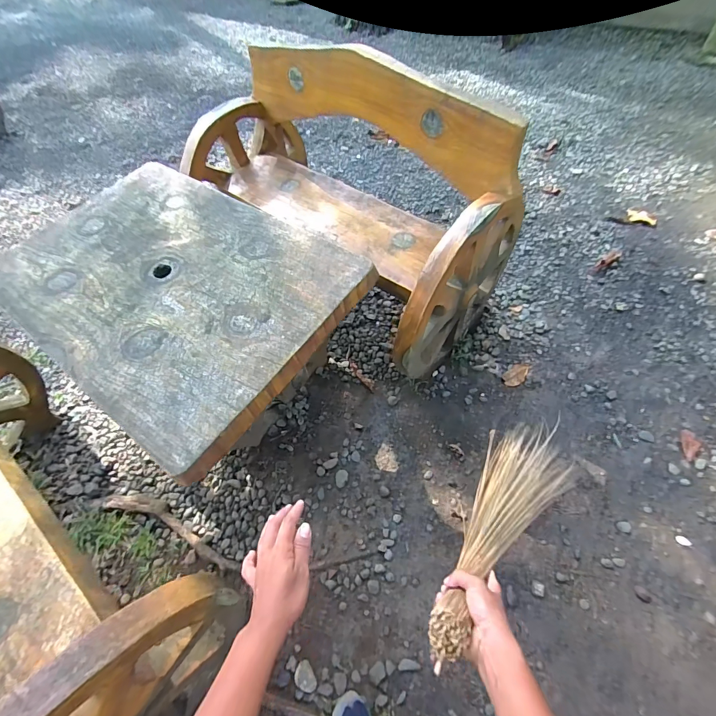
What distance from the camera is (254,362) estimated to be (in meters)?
0.745

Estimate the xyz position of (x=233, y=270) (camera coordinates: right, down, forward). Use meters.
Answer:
(-0.309, -0.218, 0.911)

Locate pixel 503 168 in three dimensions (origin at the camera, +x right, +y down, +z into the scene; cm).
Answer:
(42.3, -55.0, 106.4)

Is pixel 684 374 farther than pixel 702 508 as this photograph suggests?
Yes

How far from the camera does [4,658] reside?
0.691m

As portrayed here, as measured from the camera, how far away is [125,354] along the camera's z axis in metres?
0.790

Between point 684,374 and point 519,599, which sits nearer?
point 519,599

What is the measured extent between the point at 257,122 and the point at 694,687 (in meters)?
2.394

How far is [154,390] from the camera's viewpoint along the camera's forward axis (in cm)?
73.3

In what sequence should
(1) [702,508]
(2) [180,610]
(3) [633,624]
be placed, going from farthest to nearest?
(1) [702,508] > (3) [633,624] > (2) [180,610]

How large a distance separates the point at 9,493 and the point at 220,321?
659 mm

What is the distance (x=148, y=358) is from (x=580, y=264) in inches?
76.10

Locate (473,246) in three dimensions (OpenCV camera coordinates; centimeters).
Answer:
(33.1, -32.1, 105.2)

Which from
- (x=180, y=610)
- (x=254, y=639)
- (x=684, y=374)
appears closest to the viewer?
(x=254, y=639)

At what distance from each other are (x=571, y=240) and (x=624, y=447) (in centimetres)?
116.1

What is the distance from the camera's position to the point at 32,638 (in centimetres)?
70.5

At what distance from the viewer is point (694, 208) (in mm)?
2081

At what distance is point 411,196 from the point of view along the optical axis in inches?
90.73

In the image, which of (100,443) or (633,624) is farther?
(100,443)

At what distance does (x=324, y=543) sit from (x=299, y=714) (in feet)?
1.320

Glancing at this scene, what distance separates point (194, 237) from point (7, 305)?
48.7 cm

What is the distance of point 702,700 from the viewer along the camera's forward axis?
94.0 cm

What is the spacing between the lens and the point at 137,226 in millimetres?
1049
